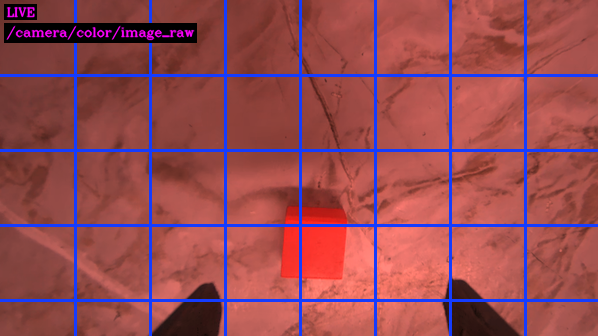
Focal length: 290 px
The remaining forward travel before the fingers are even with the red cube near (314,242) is 4.3 centimeters.
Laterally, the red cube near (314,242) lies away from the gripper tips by 0.9 centimeters to the left.
